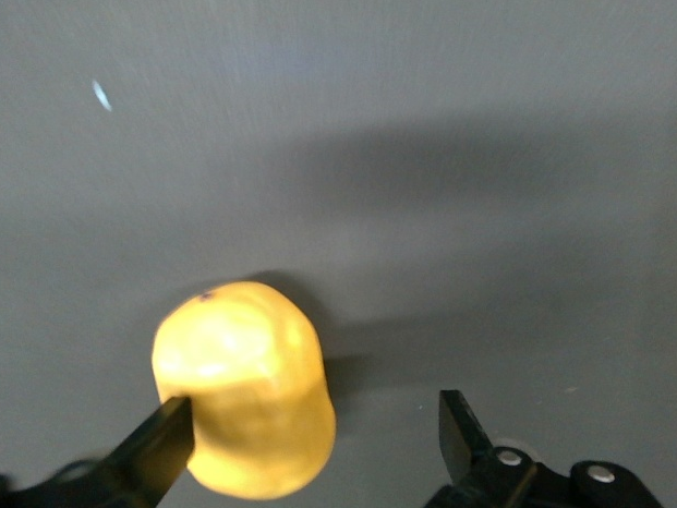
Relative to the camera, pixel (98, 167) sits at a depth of 0.17 m.
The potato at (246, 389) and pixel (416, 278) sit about 0.08 m from each other.
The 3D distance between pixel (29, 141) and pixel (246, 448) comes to 0.14 m.
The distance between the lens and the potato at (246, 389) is 0.15 m.
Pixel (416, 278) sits 0.18 m from the camera.
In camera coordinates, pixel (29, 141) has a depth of 0.16 m.
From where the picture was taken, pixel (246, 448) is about 0.15 m away.
